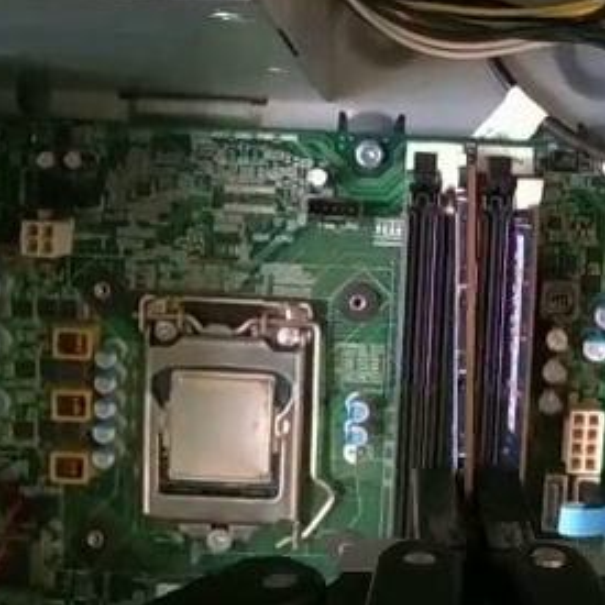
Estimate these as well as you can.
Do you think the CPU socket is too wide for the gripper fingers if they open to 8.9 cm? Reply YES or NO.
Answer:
NO
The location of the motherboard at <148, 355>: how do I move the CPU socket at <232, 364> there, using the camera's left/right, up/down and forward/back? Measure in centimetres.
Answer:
2.4 cm to the left; 0.3 cm up; 0.0 cm back
